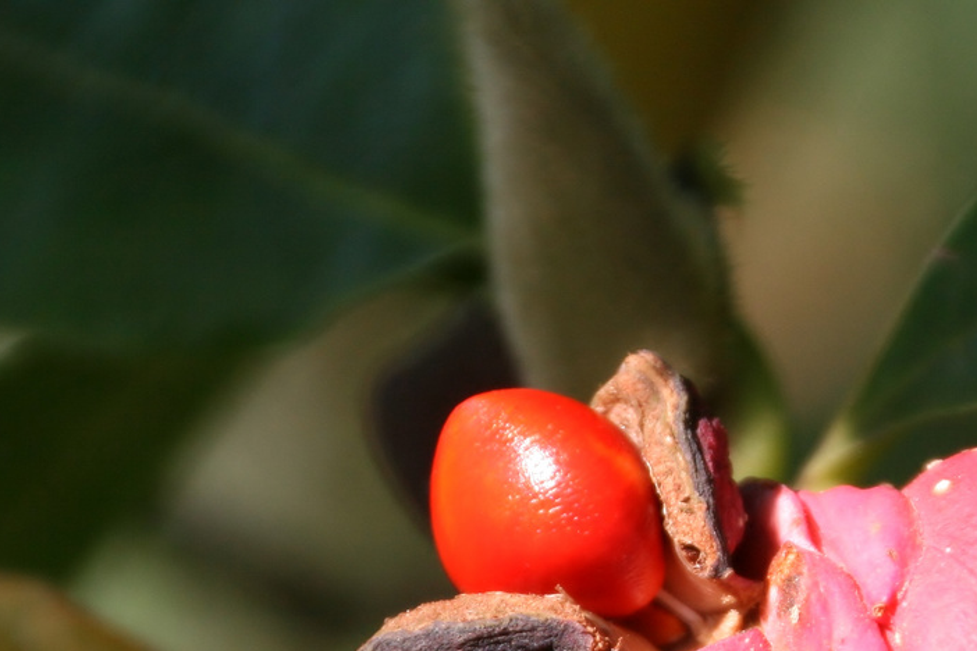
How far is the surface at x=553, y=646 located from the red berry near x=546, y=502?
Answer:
Straight line: 0.6 centimetres.
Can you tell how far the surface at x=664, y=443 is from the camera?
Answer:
About 13.8 centimetres.
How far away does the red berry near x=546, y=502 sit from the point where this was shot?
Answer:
The red berry near x=546, y=502 sits about 13.3 centimetres away.
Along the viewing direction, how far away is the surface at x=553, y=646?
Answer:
It's about 13.4 centimetres away.
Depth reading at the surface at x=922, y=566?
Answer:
It's 13.4 centimetres away.
